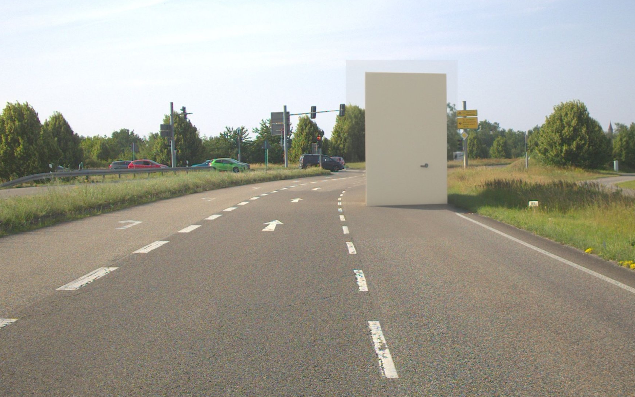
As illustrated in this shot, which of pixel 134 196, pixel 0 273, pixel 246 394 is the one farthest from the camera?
pixel 134 196

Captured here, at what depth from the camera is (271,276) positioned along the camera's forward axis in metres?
16.3

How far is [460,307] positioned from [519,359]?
3.38 m

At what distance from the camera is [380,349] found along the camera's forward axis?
1011 centimetres

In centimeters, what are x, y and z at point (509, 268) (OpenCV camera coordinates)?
(275, 99, 1797)

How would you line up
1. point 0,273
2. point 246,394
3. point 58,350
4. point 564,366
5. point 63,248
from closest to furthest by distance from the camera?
point 246,394
point 564,366
point 58,350
point 0,273
point 63,248

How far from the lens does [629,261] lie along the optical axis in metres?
19.1

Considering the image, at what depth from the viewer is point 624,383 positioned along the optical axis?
28.3 ft

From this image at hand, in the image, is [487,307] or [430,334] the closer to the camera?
[430,334]

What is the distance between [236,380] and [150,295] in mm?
5526

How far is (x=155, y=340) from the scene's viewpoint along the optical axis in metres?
10.6

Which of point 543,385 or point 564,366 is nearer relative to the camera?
point 543,385

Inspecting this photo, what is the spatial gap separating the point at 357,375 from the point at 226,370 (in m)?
0.95

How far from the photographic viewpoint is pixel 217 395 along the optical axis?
26.7 ft

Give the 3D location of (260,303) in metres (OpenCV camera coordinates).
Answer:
(-0.61, 1.12, 13.44)

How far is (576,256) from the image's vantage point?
799 inches

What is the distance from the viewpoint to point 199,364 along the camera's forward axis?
9.22 metres

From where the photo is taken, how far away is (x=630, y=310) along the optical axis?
1313 centimetres

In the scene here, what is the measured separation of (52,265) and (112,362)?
857 centimetres

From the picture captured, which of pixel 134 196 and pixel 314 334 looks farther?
pixel 134 196

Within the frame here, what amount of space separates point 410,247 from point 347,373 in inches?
513

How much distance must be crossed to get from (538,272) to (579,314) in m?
4.63

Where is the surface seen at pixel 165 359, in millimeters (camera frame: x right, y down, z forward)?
(-1164, 1221, 9597)
